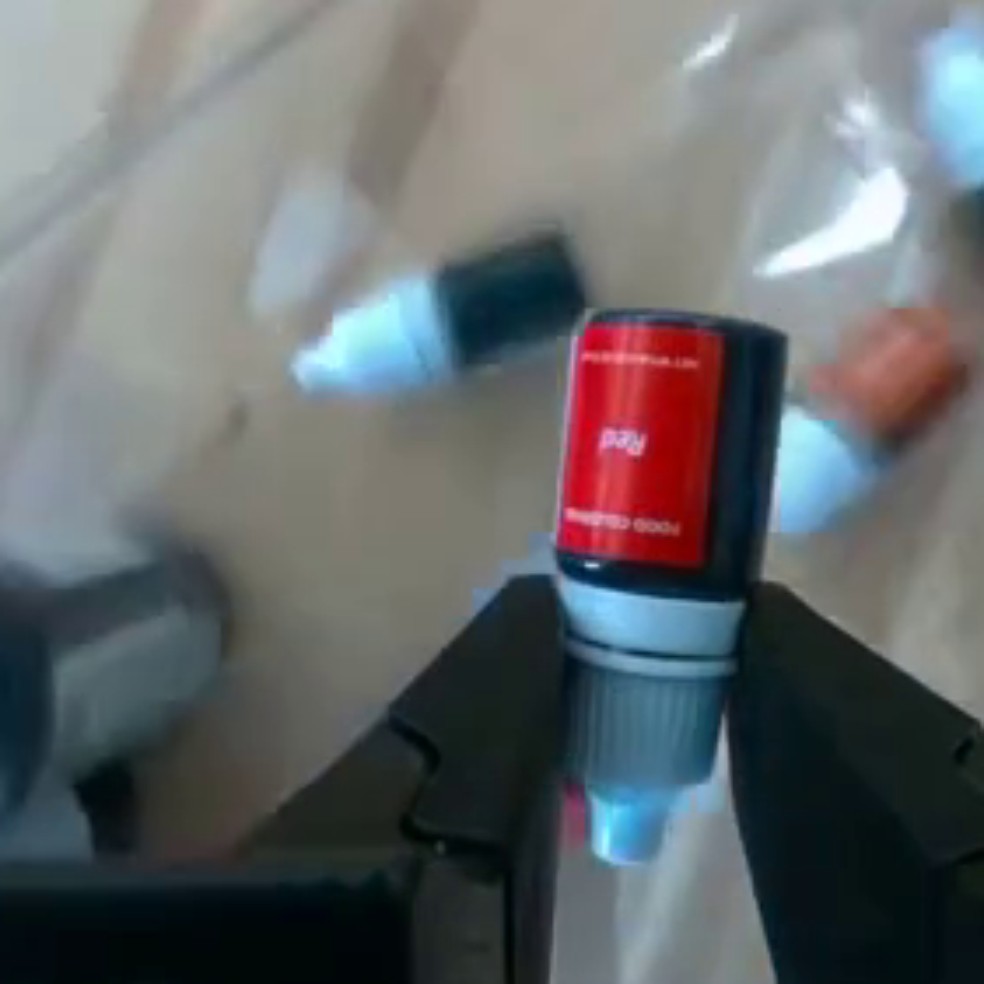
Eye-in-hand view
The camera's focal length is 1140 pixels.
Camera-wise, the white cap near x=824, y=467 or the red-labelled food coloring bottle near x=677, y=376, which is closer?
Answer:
That's the red-labelled food coloring bottle.
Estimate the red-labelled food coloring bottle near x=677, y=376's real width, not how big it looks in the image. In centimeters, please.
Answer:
Looks like 1.5cm.
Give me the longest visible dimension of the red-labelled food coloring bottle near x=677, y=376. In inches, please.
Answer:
Somewhere around 1.8in.
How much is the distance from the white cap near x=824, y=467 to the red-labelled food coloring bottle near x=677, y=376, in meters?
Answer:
Estimated: 0.093m.
